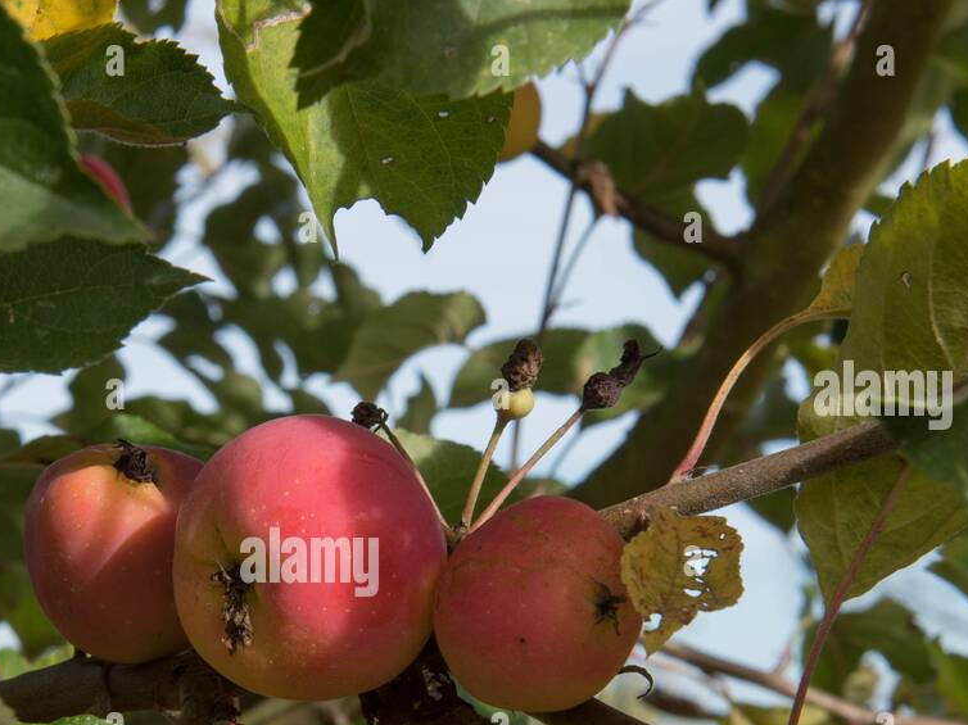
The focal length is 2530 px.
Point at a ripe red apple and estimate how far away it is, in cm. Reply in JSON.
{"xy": [307, 561], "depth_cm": 37.7}
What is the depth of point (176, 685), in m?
0.423
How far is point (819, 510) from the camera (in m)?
0.403
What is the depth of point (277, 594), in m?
0.378
